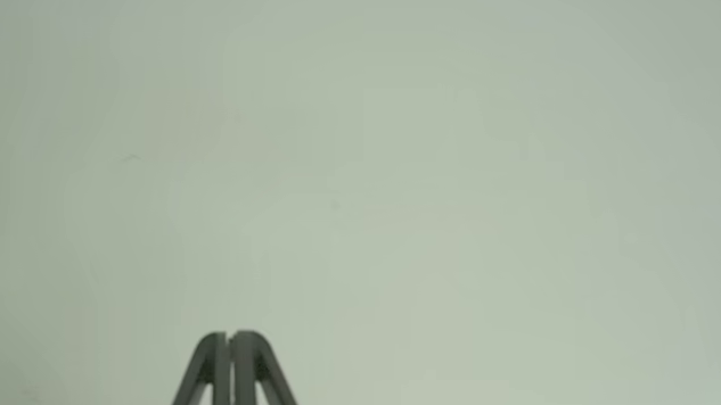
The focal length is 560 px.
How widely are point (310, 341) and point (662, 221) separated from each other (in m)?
0.44

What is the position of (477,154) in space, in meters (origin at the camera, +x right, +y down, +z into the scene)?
(0.126, -0.050, 0.690)

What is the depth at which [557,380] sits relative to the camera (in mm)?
823

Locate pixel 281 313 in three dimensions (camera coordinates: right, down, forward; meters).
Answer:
(-0.098, 0.142, 0.713)

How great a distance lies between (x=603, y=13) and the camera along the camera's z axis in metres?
0.66

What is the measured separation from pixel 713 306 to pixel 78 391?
2.803 feet

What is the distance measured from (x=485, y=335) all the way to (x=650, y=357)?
0.759ft

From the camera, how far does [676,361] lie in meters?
0.84

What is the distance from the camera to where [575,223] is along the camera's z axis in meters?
0.74

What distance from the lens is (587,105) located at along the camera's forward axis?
0.69 m

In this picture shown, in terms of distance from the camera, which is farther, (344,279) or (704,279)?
(704,279)

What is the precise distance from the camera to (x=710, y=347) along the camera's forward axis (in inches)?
32.88

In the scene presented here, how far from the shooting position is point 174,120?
60.7 cm

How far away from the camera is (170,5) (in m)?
0.57

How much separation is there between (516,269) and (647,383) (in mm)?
283

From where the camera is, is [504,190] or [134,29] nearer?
[134,29]

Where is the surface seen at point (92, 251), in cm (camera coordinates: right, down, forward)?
(-32.3, 5.5, 63.4)

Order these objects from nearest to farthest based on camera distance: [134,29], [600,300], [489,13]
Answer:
[134,29] < [489,13] < [600,300]

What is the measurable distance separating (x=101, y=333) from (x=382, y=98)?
0.45 metres

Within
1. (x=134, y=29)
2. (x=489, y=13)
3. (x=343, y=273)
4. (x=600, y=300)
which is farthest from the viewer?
(x=600, y=300)

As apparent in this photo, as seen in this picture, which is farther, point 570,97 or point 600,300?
point 600,300

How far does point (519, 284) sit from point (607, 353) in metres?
0.18

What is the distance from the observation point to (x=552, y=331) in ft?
2.60
